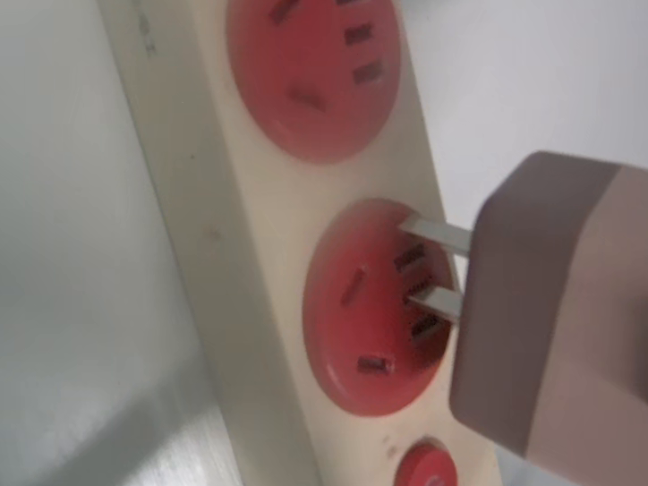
Are the camera and the spot at pixel column 493, row 55 separated by more than 0.14 m? True or false? -> true
hey which is further back, the spot at pixel column 578, row 139 or the spot at pixel column 54, row 231 -> the spot at pixel column 578, row 139
What's the camera's distance to the spot at pixel column 209, row 169? Report lengths in metres. -> approximately 0.10 m
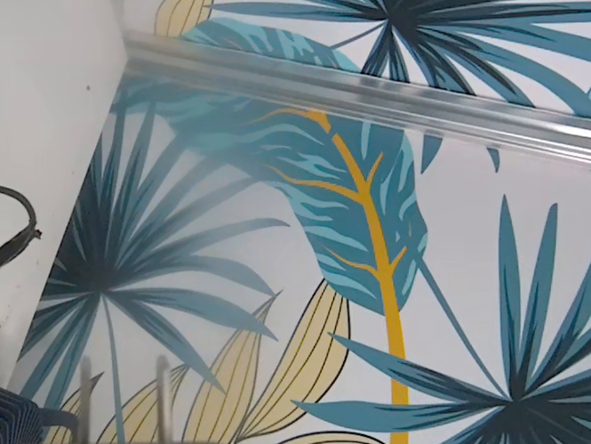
Are the camera and the spot at pixel column 445, row 338 separated by more than 2 m? True or false? -> false
What's the camera's distance to the spot at pixel column 528, row 382? Report lengths in metres. -> approximately 0.63 m
